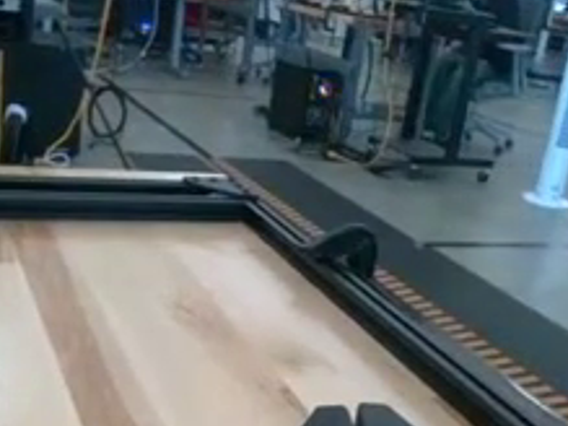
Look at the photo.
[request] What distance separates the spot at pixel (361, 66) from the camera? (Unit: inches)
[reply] 192.2 inches
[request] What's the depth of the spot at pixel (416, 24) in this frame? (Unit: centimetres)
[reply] 480.0 centimetres
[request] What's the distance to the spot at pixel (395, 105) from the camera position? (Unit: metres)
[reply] 5.068 metres
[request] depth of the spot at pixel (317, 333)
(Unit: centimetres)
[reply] 59.5 centimetres
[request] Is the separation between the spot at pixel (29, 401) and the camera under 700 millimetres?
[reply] yep
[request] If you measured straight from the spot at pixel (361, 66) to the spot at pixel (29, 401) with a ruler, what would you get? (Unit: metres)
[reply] 4.567 metres
